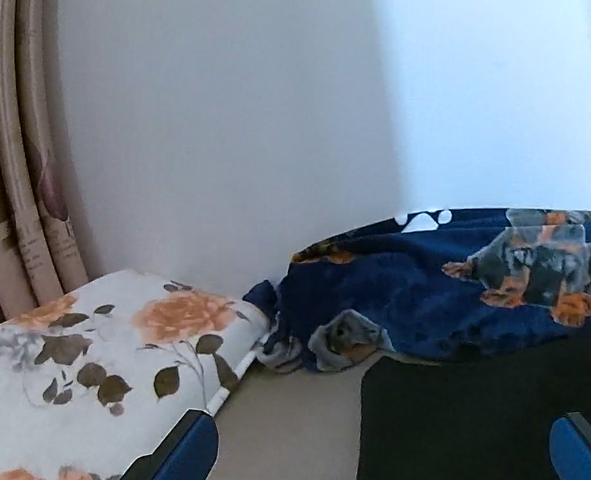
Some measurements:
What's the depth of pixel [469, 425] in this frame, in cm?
34.4 centimetres
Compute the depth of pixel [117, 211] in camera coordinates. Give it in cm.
82.8 centimetres
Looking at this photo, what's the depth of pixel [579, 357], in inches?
14.2 inches
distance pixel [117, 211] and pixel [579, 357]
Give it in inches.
35.4 inches
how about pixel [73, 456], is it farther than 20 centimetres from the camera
Yep
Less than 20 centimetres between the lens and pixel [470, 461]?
Nope
